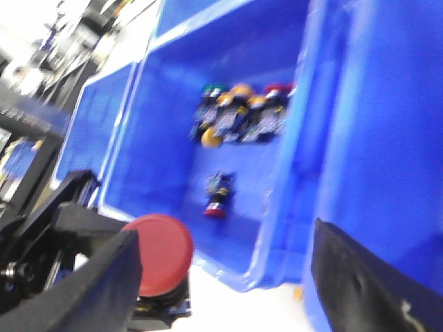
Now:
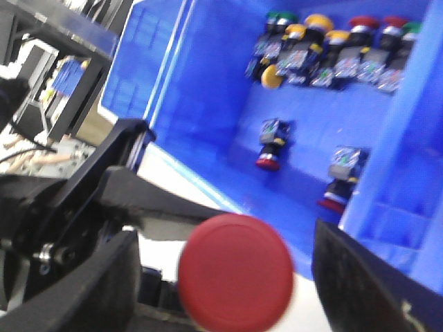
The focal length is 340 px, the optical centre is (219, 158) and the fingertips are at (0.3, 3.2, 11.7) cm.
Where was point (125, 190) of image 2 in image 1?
[74, 219]
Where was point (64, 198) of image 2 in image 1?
[25, 230]
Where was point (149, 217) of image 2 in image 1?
[94, 237]
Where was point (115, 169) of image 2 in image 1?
[66, 204]
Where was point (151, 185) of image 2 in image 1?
[94, 214]
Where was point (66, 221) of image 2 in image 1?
[27, 246]
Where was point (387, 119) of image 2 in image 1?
[281, 153]
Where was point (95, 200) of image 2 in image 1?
[50, 229]
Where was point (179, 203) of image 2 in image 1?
[118, 223]
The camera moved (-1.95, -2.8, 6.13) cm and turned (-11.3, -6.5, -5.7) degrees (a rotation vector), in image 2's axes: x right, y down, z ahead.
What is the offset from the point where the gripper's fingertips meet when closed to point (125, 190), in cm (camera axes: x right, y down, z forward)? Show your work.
Same point in image 1: (74, 219)
Lens distortion: small
Without the rotation = (74, 219) rotated by (11.3, 6.5, 5.7) degrees = (117, 138)
Disparity in y = 138 - 190 = -52 px
Pixels from centre = 138 - 158 = -20 px
Depth = (focal length * move down - pixels from centre * move ahead) / disparity = (340 * (-2.8) - (-20) * 6.13) / (-52) = (-952 - (-122.6)) / (-52) = -829.4 / (-52) = 15.9 cm
Right of the camera = (x - centre x) * depth / focal length = (125 - 219) * 15.9 / 340 = -4.4 cm
Down from the camera = (y - centre y) * depth / focal length = (190 - 158) * 15.9 / 340 = 1.5 cm
From the fingertips = (right, down, depth) - fingertips = (-4.4, 1.5, 15.9) - (0.3, 3.2, 11.7) = (-4.7, -1.7, 4.2) cm
If I closed now, would that point be between the fingertips? no
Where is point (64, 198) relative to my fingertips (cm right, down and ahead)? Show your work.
Same point in image 1: (25, 230)
Lens distortion: small
Without the rotation = (25, 230) rotated by (11.3, 6.5, 5.7) degrees = (73, 144)
Disparity in y = 144 - 198 = -54 px
Pixels from centre = 144 - 158 = -14 px
Depth = (focal length * move down - pixels from centre * move ahead) / disparity = (340 * (-2.8) - (-14) * 6.13) / (-54) = (-952 - (-85.82)) / (-54) = -866.18 / (-54) = 16.0 cm
Right of the camera = (x - centre x) * depth / focal length = (64 - 219) * 16.0 / 340 = -7.3 cm
Down from the camera = (y - centre y) * depth / focal length = (198 - 158) * 16.0 / 340 = 1.9 cm
From the fingertips = (right, down, depth) - fingertips = (-7.3, 1.9, 16.0) - (0.3, 3.2, 11.7) = (-7.6, -1.3, 4.3) cm
If I closed now, would that point be between the fingertips? no
